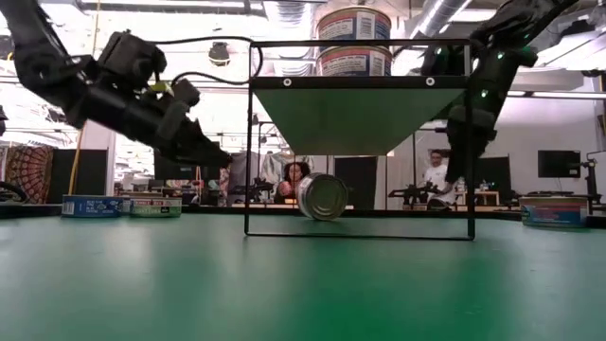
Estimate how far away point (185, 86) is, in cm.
44.6
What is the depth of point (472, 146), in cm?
44.5
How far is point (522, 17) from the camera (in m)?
0.430
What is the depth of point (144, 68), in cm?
43.4
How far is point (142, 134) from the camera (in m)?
0.421
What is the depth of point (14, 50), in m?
0.379
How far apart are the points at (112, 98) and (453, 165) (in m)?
0.487
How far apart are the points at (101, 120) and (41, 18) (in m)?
0.160
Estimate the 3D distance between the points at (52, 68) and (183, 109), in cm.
17.4
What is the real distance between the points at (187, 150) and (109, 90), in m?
0.128
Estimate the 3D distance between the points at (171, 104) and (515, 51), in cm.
47.7
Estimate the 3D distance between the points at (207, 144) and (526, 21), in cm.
47.7
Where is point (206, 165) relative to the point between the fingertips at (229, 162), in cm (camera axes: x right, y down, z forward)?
-3.7, 0.4, 0.8
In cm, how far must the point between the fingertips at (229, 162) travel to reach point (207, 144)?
5.1
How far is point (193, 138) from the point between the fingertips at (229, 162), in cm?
6.7
